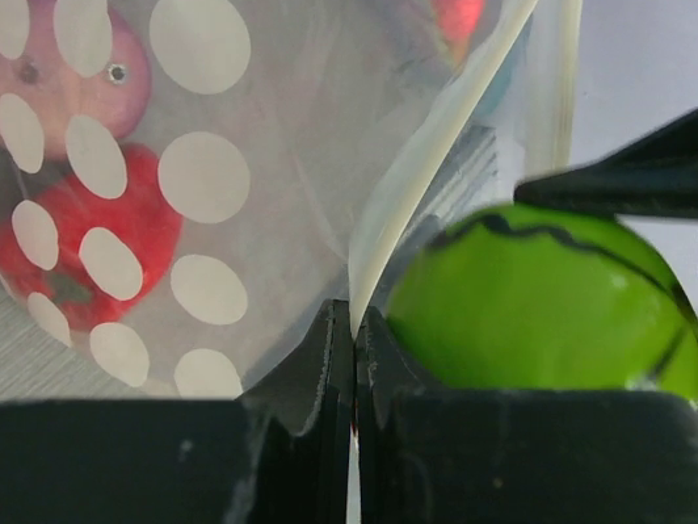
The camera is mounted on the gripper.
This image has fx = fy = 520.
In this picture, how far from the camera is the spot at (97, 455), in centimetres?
3.3 centimetres.
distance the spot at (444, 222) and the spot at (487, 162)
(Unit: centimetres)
15.2 centimetres.
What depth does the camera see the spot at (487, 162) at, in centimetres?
78.9 centimetres.
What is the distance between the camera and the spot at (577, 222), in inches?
5.0 inches.
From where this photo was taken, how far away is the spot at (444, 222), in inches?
28.0 inches.
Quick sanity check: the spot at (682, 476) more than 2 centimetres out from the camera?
Yes.
